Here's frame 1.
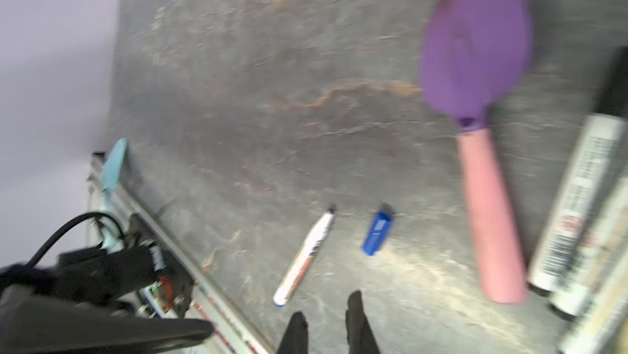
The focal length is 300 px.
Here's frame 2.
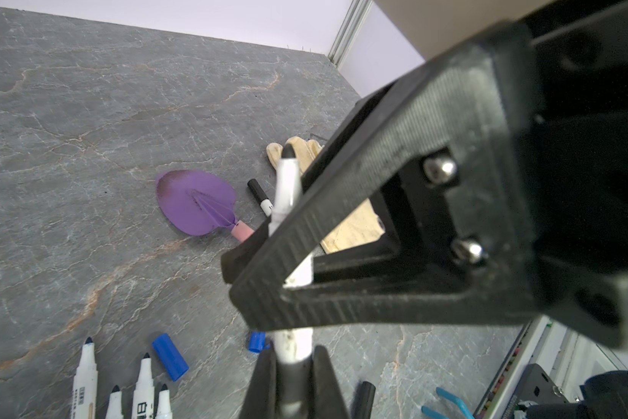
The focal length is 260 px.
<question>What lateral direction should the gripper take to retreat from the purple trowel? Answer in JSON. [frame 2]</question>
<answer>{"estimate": "right"}</answer>
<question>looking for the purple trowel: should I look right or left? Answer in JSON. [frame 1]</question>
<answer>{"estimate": "right"}</answer>
